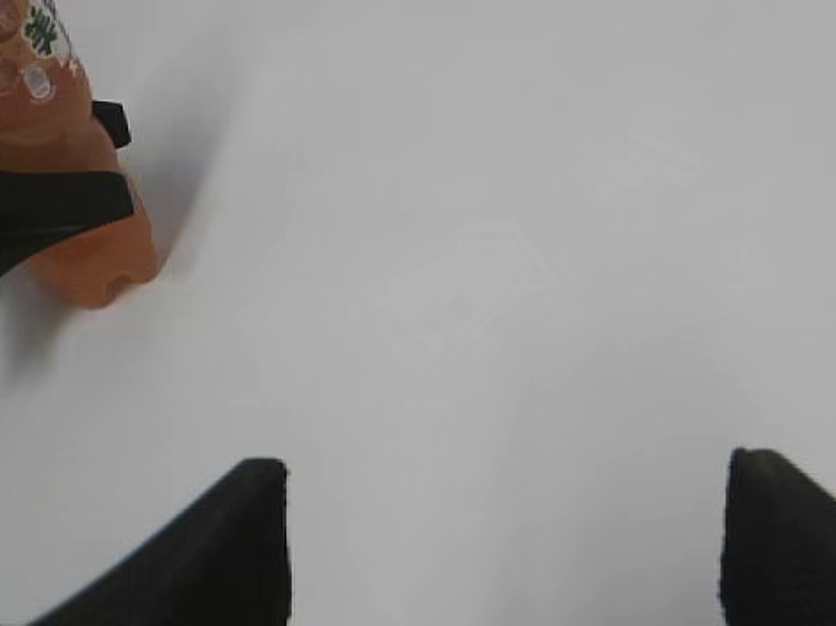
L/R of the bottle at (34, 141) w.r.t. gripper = Left
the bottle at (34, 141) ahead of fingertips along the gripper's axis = 26.3 centimeters
